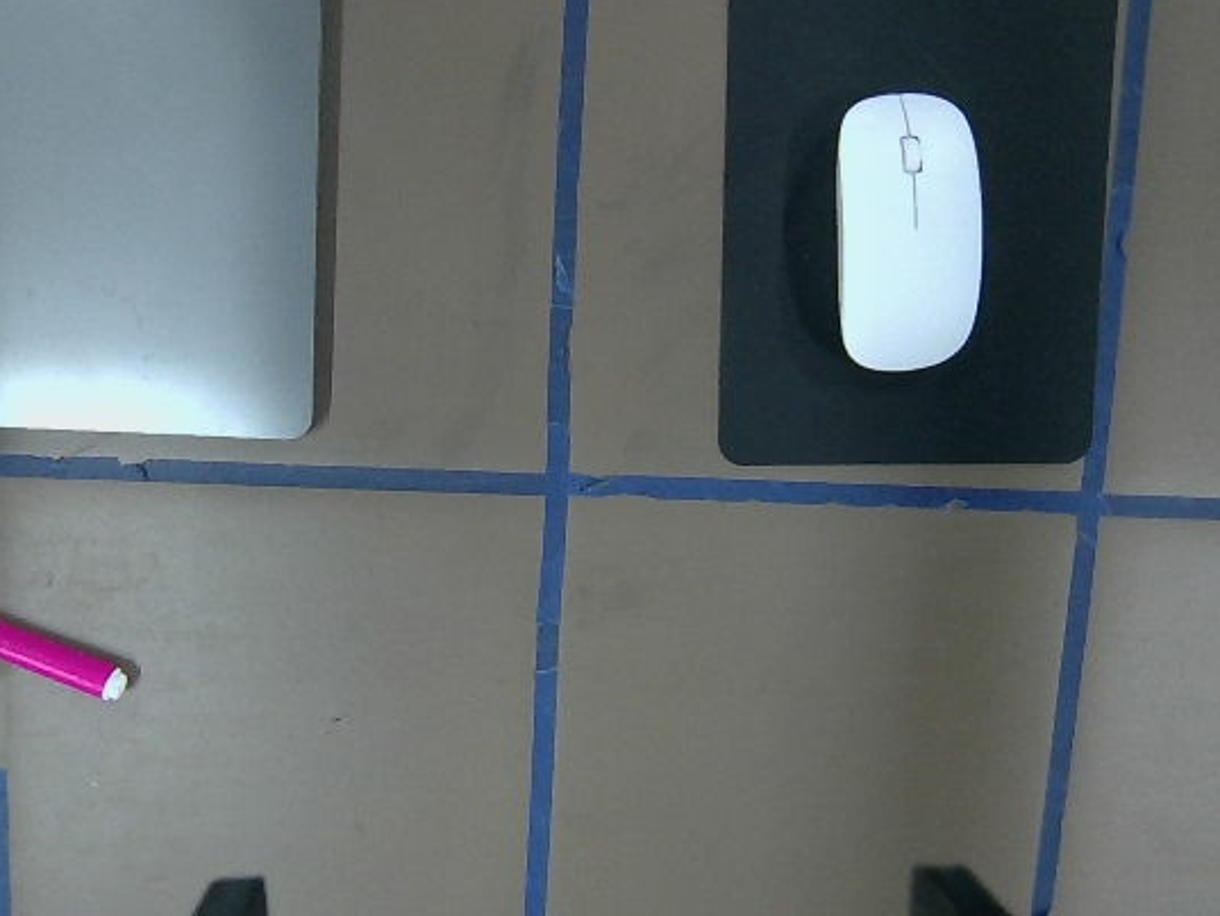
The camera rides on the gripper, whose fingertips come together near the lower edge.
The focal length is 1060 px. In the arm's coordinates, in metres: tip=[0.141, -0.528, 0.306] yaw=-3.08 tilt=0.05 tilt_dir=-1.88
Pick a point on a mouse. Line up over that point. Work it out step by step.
Mouse: at (912, 198)
Where the gripper would land: (522, 599)
Gap right in the picture ≈ 0.160 m
Gap up in the picture ≈ 0.164 m
Picture right, in the arm's axes = (cos(yaw), sin(yaw)) = (cos(-3.08), sin(-3.08)) = (-0.998, -0.062)
Picture up, in the arm's axes = (-sin(yaw), cos(yaw)) = (0.062, -0.998)
Move = gap right * picture right + gap up * picture up = 0.160 * (-0.998, -0.062) + 0.164 * (0.062, -0.998) = (-0.150, -0.174) m
New position = tip + move = (0.141, -0.528) + (-0.150, -0.174) = (-0.009, -0.702) m
Distance to move = sqrt((-0.150)^2 + (-0.174)^2) = 0.230 m
Lined up already (within 0.02 m)? 0.230 >= 0.02, so no
